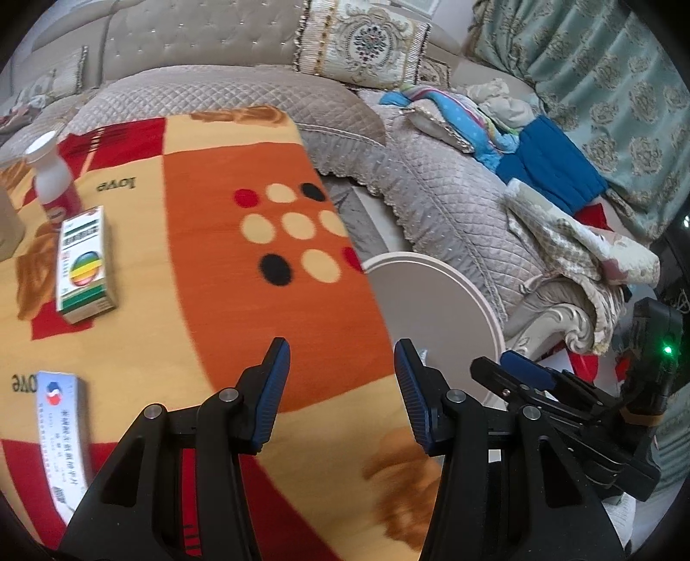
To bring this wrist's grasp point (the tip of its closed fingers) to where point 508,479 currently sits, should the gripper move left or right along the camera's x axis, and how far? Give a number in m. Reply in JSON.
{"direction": "right", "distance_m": 0.052}

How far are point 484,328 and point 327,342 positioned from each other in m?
0.30

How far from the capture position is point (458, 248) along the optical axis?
745mm

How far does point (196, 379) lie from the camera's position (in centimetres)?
15.4

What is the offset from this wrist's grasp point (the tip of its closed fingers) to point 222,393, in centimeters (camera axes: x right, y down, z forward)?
(-4.0, 0.3, -5.3)

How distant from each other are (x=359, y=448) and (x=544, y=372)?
16.2 cm

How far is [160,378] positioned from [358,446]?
0.480ft

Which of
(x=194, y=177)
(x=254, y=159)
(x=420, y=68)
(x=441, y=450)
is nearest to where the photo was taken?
(x=441, y=450)

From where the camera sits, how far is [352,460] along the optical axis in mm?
153

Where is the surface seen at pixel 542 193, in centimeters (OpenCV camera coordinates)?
(79.1, -34.6, 78.2)

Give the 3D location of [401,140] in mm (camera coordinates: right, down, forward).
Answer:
(244, -582, 962)

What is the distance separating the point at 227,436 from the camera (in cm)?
6.1

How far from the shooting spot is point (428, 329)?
0.49 meters

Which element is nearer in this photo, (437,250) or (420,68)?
(437,250)

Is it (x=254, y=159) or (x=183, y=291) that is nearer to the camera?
(x=183, y=291)

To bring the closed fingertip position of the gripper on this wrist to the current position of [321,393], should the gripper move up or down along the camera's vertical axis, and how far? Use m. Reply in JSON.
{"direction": "down", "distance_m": 0.044}

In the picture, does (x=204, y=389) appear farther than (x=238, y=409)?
Yes

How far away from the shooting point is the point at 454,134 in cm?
79.3

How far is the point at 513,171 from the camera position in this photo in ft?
2.74

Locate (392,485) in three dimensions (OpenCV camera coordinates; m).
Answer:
(0.036, 0.146, 0.147)

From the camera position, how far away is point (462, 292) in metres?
0.40

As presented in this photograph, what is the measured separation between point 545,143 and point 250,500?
51.70 inches

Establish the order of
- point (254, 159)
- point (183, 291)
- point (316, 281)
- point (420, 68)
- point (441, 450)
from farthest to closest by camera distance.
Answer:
1. point (420, 68)
2. point (254, 159)
3. point (316, 281)
4. point (183, 291)
5. point (441, 450)

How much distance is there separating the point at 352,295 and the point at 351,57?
1.34 m

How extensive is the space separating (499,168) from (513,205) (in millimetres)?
384

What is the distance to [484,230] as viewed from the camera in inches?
26.25

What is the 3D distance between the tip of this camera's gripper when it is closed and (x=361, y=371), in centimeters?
7.4
